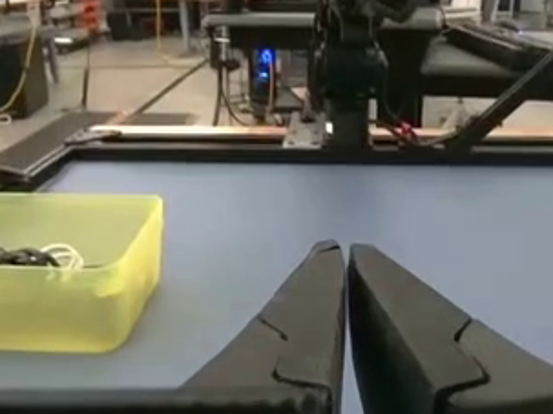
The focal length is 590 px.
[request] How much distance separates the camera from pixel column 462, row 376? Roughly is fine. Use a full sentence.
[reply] Pixel column 462, row 376 has a depth from the camera of 6 cm.
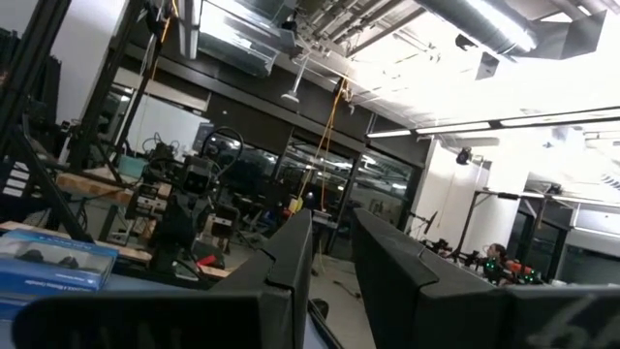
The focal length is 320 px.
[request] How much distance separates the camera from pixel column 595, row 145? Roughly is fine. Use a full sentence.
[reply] Pixel column 595, row 145 has a depth from the camera of 348 cm.
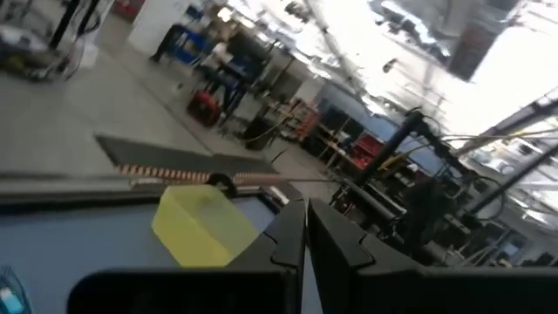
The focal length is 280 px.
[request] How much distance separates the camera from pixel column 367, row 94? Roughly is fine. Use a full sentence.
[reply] Pixel column 367, row 94 has a depth from the camera of 415 cm.
